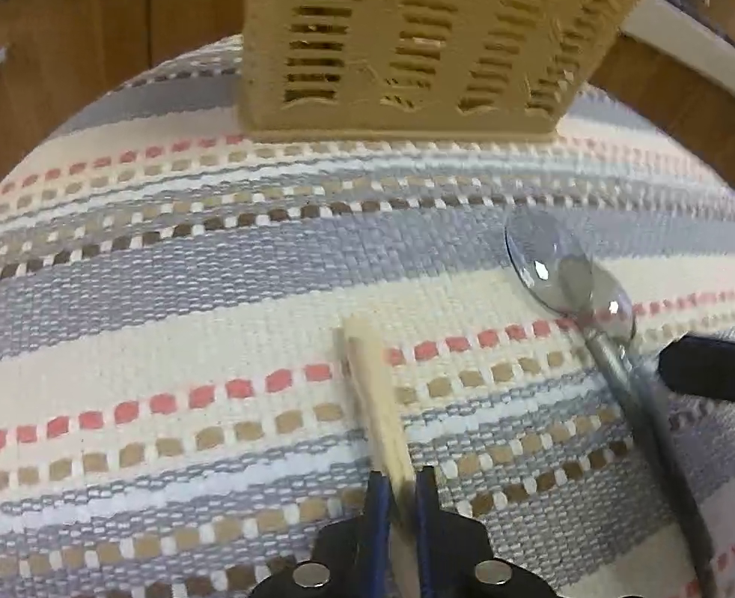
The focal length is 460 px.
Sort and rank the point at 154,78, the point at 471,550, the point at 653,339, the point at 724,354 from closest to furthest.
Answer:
the point at 471,550 → the point at 724,354 → the point at 653,339 → the point at 154,78

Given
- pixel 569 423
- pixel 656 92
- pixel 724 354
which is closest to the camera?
pixel 724 354

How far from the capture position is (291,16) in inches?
6.15

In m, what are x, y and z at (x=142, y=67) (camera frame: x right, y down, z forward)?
(-0.166, -0.176, 0.281)

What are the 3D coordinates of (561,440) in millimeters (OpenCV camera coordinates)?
(69, 49, 148)

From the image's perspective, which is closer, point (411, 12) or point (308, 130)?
point (411, 12)

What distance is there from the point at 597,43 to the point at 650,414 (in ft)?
0.62

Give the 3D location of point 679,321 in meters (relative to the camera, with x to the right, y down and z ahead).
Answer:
(0.160, 0.006, 0.199)

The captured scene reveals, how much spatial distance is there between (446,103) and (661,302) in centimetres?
14.8

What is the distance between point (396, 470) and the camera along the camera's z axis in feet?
0.41

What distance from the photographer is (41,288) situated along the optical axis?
0.14 metres

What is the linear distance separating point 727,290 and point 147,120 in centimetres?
34.9

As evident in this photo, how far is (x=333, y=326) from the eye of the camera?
15.8cm

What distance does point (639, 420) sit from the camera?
0.16 metres

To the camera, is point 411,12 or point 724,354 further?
point 411,12

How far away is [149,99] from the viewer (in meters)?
0.21

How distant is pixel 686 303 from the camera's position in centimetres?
20.8

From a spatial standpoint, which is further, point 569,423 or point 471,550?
point 569,423

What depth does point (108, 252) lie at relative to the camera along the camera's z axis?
158 millimetres

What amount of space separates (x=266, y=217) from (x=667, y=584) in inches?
8.41

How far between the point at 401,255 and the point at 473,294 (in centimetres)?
3.2

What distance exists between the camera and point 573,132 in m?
0.27

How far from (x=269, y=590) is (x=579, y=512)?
0.377 feet
